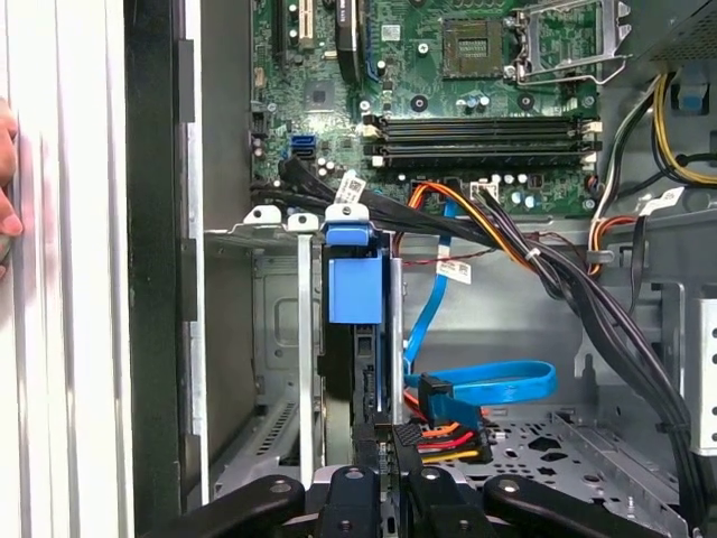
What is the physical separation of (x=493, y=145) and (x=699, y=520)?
0.763ft

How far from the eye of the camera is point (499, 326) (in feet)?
1.10

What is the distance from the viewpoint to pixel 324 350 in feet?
0.61

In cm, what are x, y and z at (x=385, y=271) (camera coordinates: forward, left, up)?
(19.0, -1.3, 0.1)

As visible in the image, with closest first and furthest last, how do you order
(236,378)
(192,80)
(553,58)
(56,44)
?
1. (192,80)
2. (236,378)
3. (553,58)
4. (56,44)

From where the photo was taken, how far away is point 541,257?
26.2 centimetres

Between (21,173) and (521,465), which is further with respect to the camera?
(21,173)

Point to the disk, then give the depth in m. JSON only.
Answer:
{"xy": [345, 387], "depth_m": 0.185}

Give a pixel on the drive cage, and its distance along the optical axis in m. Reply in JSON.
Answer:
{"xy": [281, 230], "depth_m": 0.186}

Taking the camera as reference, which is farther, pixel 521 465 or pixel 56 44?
pixel 56 44

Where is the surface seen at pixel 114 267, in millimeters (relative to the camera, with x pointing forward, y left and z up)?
(347, 189, 5)

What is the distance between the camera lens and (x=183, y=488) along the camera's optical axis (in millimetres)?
169

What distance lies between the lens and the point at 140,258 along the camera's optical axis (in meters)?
0.17

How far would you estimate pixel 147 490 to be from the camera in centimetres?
16.7

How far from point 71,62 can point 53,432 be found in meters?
0.29

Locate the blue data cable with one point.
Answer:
(493, 382)

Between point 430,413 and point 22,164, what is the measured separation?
14.45 inches

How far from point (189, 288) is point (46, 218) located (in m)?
0.26

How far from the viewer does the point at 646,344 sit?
220 millimetres

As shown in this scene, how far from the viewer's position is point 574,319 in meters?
0.33
